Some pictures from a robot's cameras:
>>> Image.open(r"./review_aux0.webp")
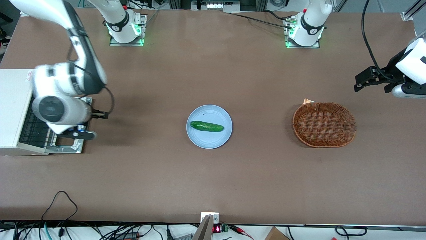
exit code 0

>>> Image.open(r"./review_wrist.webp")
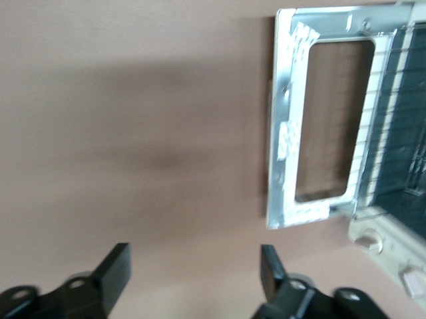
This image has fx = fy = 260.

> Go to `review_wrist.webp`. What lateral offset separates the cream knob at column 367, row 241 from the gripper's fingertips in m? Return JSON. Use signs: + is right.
{"right_m": 0.245}
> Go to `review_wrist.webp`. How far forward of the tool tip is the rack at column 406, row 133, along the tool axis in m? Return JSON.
{"value_m": 0.227}
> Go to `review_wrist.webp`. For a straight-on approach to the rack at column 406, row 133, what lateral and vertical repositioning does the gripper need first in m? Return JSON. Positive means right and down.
{"right_m": 0.286, "down_m": -0.064}
